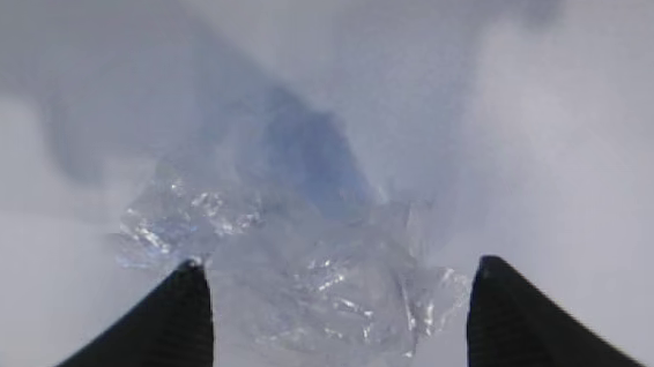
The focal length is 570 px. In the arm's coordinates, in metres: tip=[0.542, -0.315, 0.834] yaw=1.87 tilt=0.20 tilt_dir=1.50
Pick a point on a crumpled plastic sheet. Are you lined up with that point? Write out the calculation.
Crumpled plastic sheet: pixel (302, 275)
Spot straight below the gripper: (308, 183)
Error right in the image: about -0.003 m
Error up in the image: about -0.029 m
Image right, in the arm's axes = (cos(yaw), sin(yaw)) = (cos(1.87), sin(1.87)) = (-0.295, 0.956)
Image up, in the arm's axes = (-sin(yaw), cos(yaw)) = (-0.956, -0.295)
Move = error right * image right + error up * image up = -0.003 * (-0.295, 0.956) + (-0.029) * (-0.956, -0.295) = (0.029, 0.006) m
Target = tip + move = (0.542, -0.315) + (0.029, 0.006) = (0.571, -0.309) m
Distance to move = sqrt(0.029^2 + 0.006^2) = 0.030 m
Lined up (within 0.02 m)? 0.030 >= 0.02, so no
